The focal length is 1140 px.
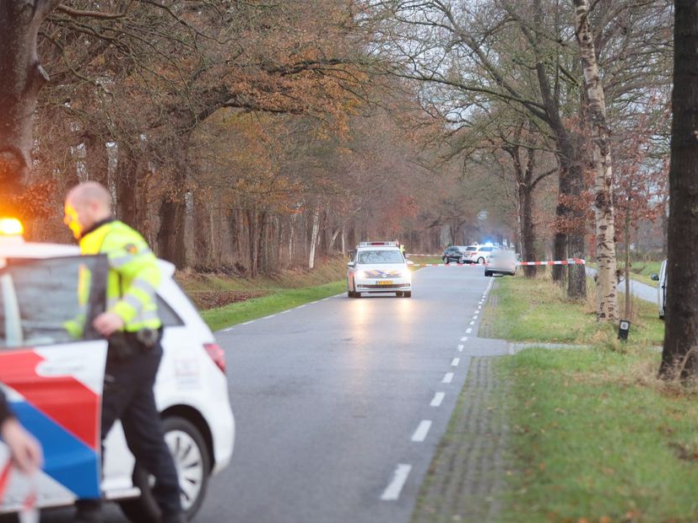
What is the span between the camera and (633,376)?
13.4m

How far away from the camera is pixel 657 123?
93.4ft

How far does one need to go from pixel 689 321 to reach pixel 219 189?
28055mm

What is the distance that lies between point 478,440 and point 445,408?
2148 mm

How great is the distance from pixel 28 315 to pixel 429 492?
10.3 ft

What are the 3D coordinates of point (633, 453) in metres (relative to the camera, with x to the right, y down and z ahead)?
(2.13, 1.44, 8.49)

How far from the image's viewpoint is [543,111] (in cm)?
3378

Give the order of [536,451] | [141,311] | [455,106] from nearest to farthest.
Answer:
[141,311] < [536,451] < [455,106]

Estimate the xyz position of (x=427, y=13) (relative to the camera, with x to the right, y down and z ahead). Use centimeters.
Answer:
(207, -653, 3003)

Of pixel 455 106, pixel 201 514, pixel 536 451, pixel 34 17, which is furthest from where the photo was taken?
pixel 455 106

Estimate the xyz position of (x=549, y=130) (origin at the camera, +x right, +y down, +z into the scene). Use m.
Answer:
(6.70, -4.38, 37.85)

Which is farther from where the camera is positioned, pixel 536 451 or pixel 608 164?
pixel 608 164

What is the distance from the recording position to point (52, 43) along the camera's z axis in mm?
21677

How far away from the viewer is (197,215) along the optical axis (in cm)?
4363

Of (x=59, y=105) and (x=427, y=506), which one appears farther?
(x=59, y=105)

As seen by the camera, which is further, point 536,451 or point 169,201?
point 169,201

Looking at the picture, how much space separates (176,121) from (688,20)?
1740 centimetres

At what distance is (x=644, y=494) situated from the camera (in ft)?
23.4

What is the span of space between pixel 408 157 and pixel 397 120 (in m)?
27.1

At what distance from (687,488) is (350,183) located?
4317 centimetres

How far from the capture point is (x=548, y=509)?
276 inches

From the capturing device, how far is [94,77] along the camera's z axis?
2301cm

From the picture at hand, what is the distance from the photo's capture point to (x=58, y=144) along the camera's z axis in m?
24.9
